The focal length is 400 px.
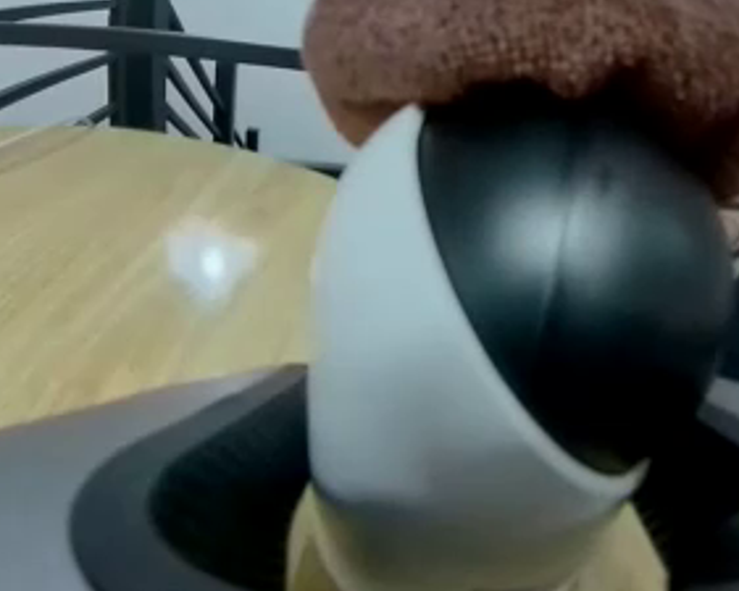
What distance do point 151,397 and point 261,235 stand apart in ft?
0.465

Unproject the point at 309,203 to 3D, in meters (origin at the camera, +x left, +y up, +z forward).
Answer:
(0.041, 0.059, 0.258)

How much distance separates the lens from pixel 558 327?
0.188ft

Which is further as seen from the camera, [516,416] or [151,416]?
[151,416]

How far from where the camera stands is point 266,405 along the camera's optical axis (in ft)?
0.334

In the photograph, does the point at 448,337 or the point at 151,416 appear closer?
the point at 448,337

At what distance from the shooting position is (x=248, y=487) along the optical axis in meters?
0.100

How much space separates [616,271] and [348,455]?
0.216ft

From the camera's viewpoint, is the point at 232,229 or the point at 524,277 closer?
the point at 524,277

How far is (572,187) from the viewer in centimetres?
5.3

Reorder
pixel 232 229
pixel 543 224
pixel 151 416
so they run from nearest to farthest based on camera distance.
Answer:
pixel 543 224
pixel 151 416
pixel 232 229

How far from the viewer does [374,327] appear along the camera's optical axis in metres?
0.071

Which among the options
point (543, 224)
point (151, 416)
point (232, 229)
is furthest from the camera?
point (232, 229)

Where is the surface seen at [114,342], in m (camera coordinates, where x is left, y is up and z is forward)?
(0.099, -0.022, 0.153)

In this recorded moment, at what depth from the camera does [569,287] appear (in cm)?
5.5

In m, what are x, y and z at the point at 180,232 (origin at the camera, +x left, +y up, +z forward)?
(0.103, 0.030, 0.212)

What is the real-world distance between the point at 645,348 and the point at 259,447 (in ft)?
0.289

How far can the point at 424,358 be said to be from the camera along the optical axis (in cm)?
6.6

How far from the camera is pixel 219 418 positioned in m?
0.091

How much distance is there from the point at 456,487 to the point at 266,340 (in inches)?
4.37

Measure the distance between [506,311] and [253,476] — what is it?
78 millimetres

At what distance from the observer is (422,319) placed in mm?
64

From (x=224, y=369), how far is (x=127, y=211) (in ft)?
0.415
